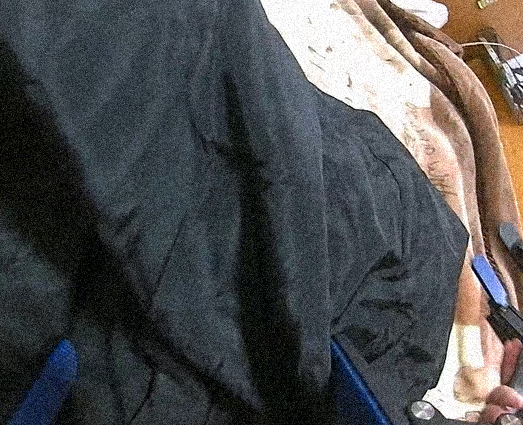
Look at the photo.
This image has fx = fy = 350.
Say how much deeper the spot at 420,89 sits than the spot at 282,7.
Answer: 23.8 cm
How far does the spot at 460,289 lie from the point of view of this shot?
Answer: 51.9 cm
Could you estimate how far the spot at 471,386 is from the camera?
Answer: 45.7 cm
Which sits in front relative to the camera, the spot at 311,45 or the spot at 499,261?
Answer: the spot at 311,45
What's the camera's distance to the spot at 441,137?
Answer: 63.8 cm
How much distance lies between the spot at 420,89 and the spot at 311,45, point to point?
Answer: 37.6 cm
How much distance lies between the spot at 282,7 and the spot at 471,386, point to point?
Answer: 66.8 cm
